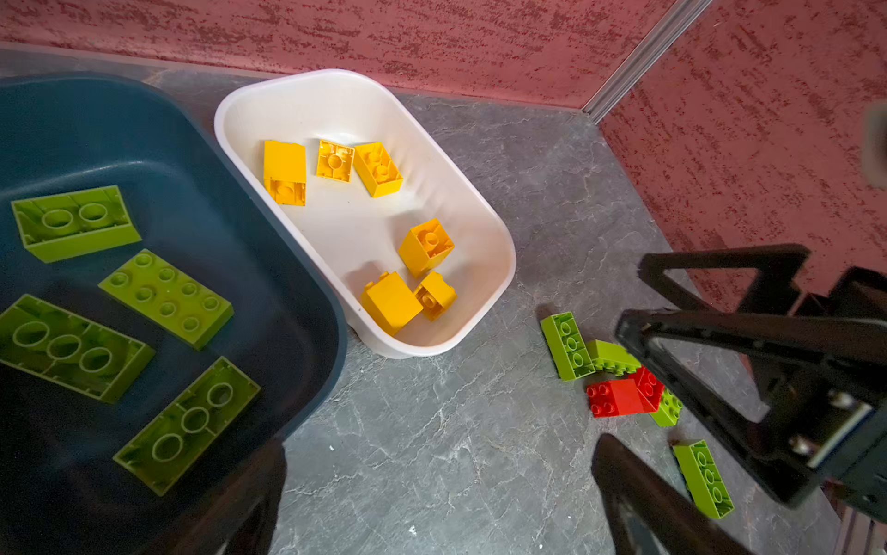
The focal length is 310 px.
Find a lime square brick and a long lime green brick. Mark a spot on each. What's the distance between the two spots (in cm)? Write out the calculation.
Lime square brick: at (146, 284), depth ≈ 19.9 cm
Long lime green brick: at (173, 440), depth ≈ 17.5 cm
Gap across the image ≈ 9.0 cm
Depth gap = 19.9 − 17.5 = 2.4 cm
Straight-line distance = √(gap across the image² + depth gap²) = √(9.0² + 2.4²) = 9.3 cm
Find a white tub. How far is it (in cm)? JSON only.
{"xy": [349, 230], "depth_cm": 29.7}
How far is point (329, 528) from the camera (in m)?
0.205
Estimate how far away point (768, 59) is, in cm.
46.7
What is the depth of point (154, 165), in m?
0.243
